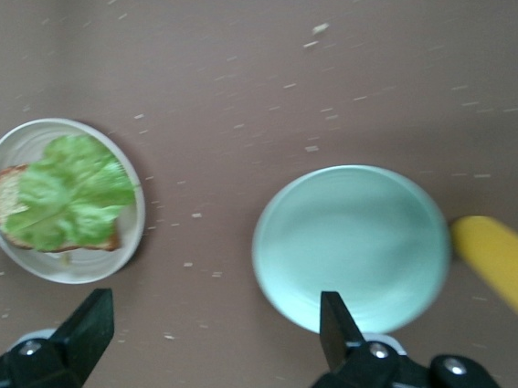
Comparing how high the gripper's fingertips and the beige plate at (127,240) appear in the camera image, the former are lower.
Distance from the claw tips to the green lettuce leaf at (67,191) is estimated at 310mm.
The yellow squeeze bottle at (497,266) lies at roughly 293mm from the camera.
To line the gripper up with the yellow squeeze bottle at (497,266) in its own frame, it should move 224mm right and 35mm down.
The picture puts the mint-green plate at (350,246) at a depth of 396mm.
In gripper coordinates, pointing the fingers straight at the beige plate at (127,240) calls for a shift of 125mm left and 53mm down.
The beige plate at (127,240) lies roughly 287mm from the fingertips.
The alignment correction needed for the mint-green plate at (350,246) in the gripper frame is 133mm right and 52mm down.
